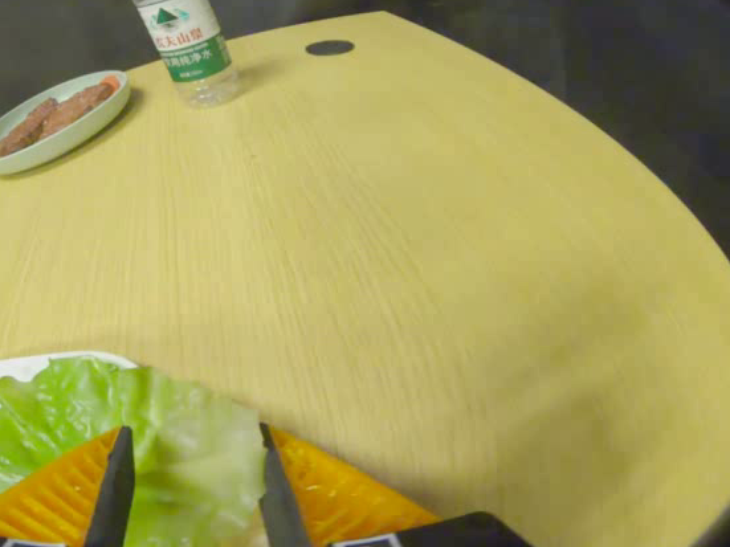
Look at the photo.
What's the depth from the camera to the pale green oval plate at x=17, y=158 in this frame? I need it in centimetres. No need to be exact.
32 cm.

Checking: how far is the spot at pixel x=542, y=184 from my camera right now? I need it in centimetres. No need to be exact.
27 cm.

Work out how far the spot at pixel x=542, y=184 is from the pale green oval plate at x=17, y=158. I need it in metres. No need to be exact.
0.47 m.

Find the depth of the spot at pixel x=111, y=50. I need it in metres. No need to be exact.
0.58 m.

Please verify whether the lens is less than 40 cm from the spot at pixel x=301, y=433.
Yes.

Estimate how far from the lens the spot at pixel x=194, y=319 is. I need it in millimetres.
210 mm.

